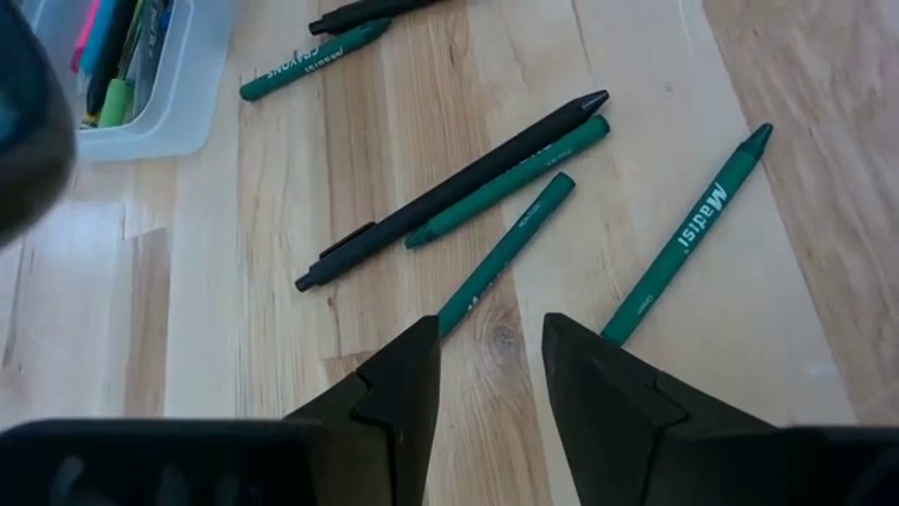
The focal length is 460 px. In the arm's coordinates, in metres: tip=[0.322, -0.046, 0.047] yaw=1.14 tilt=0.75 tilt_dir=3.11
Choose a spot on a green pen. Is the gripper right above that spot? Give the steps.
Green pen: pixel (740, 163)
Where the gripper would land: (535, 359)
Error right in the image ≈ 0.071 m
Error up in the image ≈ 0.058 m
Image right, in the arm's axes = (cos(yaw), sin(yaw)) = (cos(1.14), sin(1.14)) = (0.418, 0.909)
Image up, in the arm's axes = (-sin(yaw), cos(yaw)) = (-0.909, 0.418)
Move = error right × image right + error up × image up = 0.071 × (0.418, 0.909) + 0.058 × (-0.909, 0.418) = (-0.023, 0.089) m
Target = tip + move = (0.322, -0.046) + (-0.023, 0.089) = (0.299, 0.043) m
Length of the move = √((-0.023)² + 0.089²) = 0.092 m
Lined up (within 0.02 m)? 0.092 ≥ 0.02, so no
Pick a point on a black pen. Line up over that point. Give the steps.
Black pen: pixel (372, 238)
Where the gripper would land: (535, 359)
Error right in the image ≈ -0.061 m
Error up in the image ≈ 0.050 m
Image right, in the arm's axes = (cos(yaw), sin(yaw)) = (cos(1.14), sin(1.14)) = (0.418, 0.909)
Image up, in the arm's axes = (-sin(yaw), cos(yaw)) = (-0.909, 0.418)
Move = error right × image right + error up × image up = -0.061 × (0.418, 0.909) + 0.050 × (-0.909, 0.418) = (-0.071, -0.035) m
Target = tip + move = (0.322, -0.046) + (-0.071, -0.035) = (0.251, -0.081) m
Length of the move = √((-0.071)² + (-0.035)²) = 0.079 m
Lined up to begin with (within 0.02 m)? 0.079 ≥ 0.02, so no
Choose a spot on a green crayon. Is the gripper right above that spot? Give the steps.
Green crayon: pixel (587, 134)
Where the gripper would land: (535, 359)
Error right in the image ≈ 0.026 m
Error up in the image ≈ 0.078 m
Image right, in the arm's axes = (cos(yaw), sin(yaw)) = (cos(1.14), sin(1.14)) = (0.418, 0.909)
Image up, in the arm's axes = (-sin(yaw), cos(yaw)) = (-0.909, 0.418)
Move = error right × image right + error up × image up = 0.026 × (0.418, 0.909) + 0.078 × (-0.909, 0.418) = (-0.060, 0.056) m
Target = tip + move = (0.322, -0.046) + (-0.060, 0.056) = (0.262, 0.010) m
Length of the move = √((-0.060)² + 0.056²) = 0.082 m
Lined up (within 0.02 m)? 0.082 ≥ 0.02, so no
